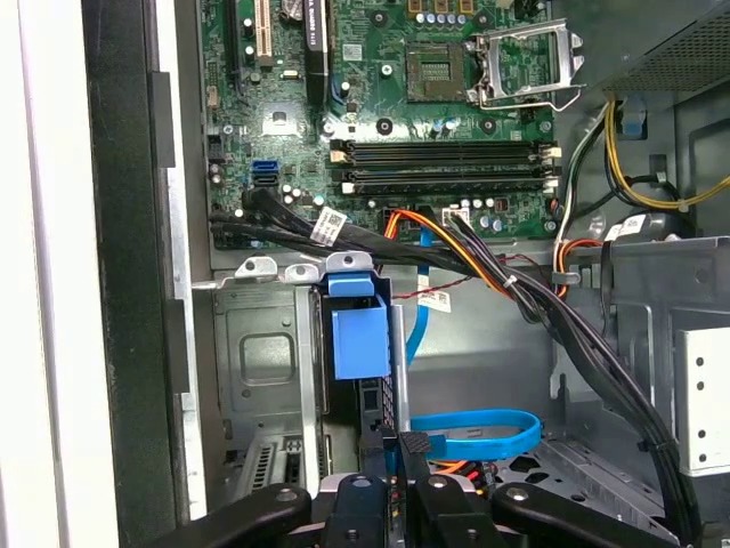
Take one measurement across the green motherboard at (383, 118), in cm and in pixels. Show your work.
Actual size ≈ 24.5 cm
Edges: (205, 118), (552, 118)
Apparent size = 552 - 205 = 347 px
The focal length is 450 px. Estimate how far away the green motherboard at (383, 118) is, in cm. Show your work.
Distance = focal length × actual size / apparent size = 450 × 24.5 / 347 = 31.8 cm
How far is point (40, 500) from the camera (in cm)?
30.8
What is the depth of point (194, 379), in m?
0.155
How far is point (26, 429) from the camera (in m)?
0.306
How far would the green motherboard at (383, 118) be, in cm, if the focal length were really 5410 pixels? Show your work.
Distance = focal length × actual size / apparent size = 5410 × 24.5 / 347 = 382.0 cm
